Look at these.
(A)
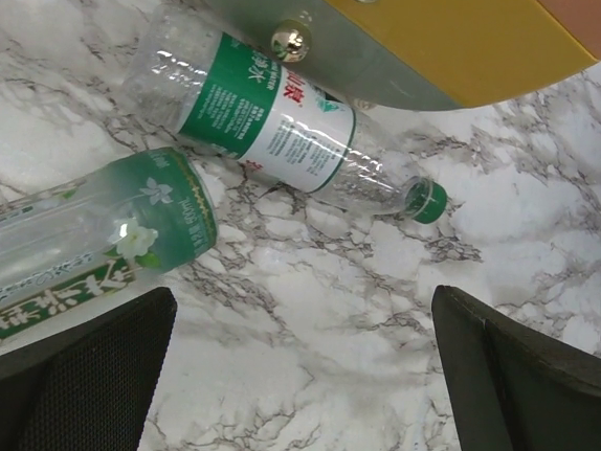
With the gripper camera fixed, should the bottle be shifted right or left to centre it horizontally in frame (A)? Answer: right
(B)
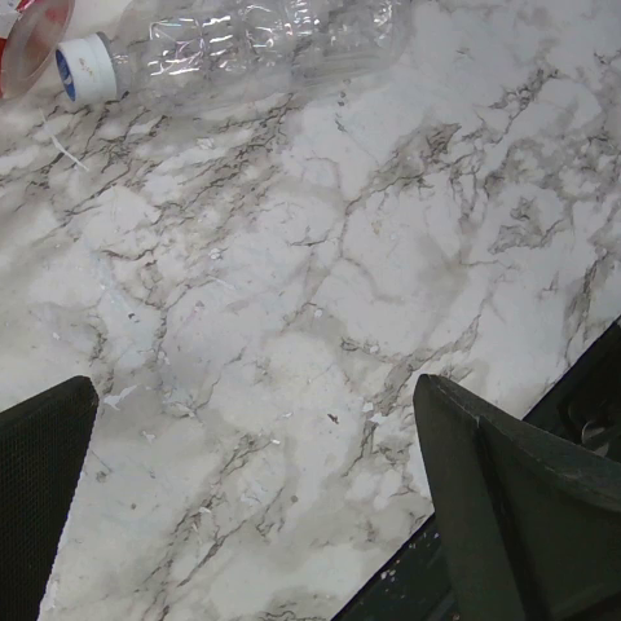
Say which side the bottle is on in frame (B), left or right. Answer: left
